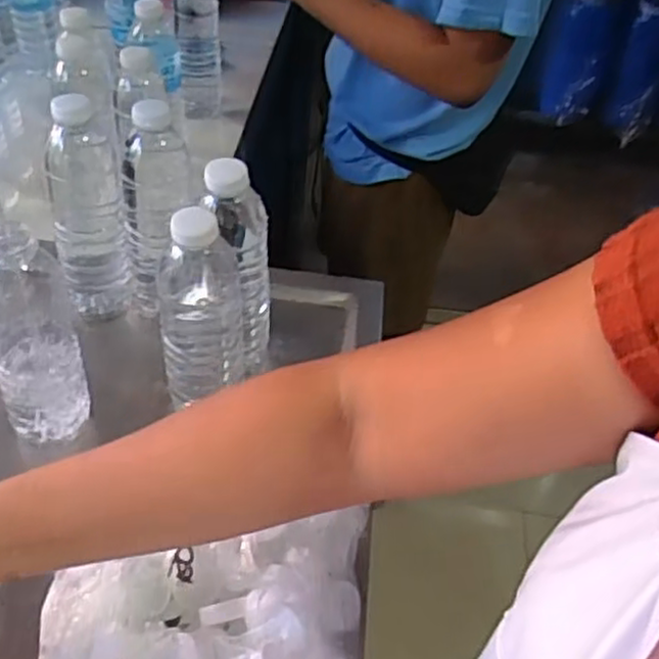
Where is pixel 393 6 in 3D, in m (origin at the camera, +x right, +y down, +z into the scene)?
(0.072, -0.361, 0.797)

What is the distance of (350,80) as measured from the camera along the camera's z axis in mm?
922

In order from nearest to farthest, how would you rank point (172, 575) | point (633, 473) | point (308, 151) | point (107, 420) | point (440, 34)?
point (633, 473) < point (172, 575) < point (107, 420) < point (440, 34) < point (308, 151)

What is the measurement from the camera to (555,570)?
0.327 m

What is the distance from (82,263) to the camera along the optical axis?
0.643 meters

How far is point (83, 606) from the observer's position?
0.451 meters

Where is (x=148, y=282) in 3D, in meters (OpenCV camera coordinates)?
(-0.169, -0.044, 0.675)

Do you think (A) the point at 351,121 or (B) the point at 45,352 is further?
(A) the point at 351,121

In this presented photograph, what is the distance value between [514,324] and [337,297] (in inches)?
16.36

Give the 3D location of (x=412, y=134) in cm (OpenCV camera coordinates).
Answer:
(10.7, -25.3, 93.4)

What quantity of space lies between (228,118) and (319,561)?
2.327 feet

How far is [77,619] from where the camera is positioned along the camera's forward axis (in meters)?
0.445

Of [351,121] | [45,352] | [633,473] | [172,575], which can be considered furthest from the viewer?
[351,121]

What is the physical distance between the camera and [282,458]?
39.7cm

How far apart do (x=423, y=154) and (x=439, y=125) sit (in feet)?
0.154

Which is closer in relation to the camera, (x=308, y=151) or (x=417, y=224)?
(x=417, y=224)

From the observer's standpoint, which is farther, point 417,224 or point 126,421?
point 417,224

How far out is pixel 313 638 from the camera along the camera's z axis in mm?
441

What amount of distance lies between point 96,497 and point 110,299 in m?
0.324

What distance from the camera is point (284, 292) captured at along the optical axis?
734mm

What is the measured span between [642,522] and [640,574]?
0.070 ft

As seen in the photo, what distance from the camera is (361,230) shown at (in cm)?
100.6

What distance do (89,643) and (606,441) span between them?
0.310m
